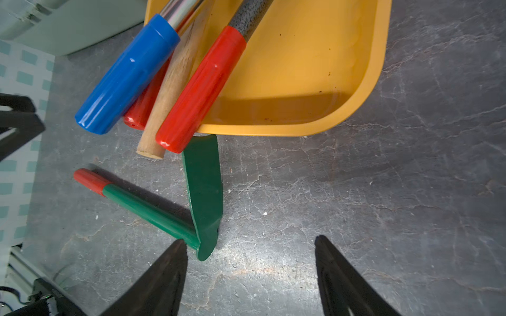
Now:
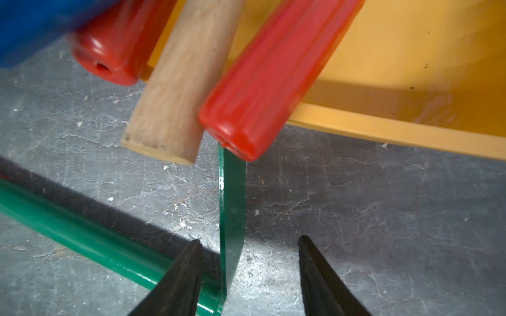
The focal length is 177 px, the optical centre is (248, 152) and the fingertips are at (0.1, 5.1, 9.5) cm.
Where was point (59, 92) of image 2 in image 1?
[133, 135]
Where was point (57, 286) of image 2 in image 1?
[136, 240]
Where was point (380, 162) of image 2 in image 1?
[303, 148]
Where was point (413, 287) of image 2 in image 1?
[332, 236]
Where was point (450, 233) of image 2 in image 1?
[358, 195]
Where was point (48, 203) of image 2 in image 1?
[130, 194]
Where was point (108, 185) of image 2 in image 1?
[156, 182]
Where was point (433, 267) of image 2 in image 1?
[346, 221]
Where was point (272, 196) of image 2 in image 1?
[237, 180]
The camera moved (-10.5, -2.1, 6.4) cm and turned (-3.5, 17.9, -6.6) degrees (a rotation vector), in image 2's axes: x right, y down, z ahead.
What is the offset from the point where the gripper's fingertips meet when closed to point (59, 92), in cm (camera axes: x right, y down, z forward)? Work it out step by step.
Same point in image 1: (133, 135)
Lens distortion: small
Without the rotation = (133, 135) rotated by (3.5, -17.9, 6.6) degrees = (33, 95)
Shift in x = 33 - 59 = -26 px
Pixels from centre = 33 - 248 = -215 px
Depth = (focal length * move right - pixels from centre * move ahead) / shift = (177 * (-10.5) - (-215) * 6.4) / (-26) = (-1858.5 - (-1376)) / (-26) = -482.5 / (-26) = 18.6 cm
Right of the camera: about -19.9 cm
Down from the camera: about -5.8 cm
From the fingertips = (right, down, depth) - fingertips = (-19.9, -5.8, 18.6) - (0.1, 5.1, 9.5) = (-20.0, -10.9, 9.1) cm
If I closed now, would that point be between the fingertips? no
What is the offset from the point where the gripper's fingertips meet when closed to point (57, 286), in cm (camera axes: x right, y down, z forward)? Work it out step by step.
Same point in image 1: (136, 240)
Lens distortion: small
Without the rotation = (136, 240) rotated by (3.5, -17.9, 6.6) degrees = (28, 232)
Shift in y = 232 - 286 = -54 px
Pixels from centre = 232 - 152 = 80 px
Depth = (focal length * move down - pixels from centre * move ahead) / shift = (177 * (-2.1) - 80 * 6.4) / (-54) = (-371.7 - 512) / (-54) = -883.7 / (-54) = 16.4 cm
Right of the camera: about -17.7 cm
Down from the camera: about 11.5 cm
From the fingertips = (right, down, depth) - fingertips = (-17.7, 11.5, 16.4) - (0.1, 5.1, 9.5) = (-17.8, 6.4, 6.9) cm
If I closed now, would that point be between the fingertips? no
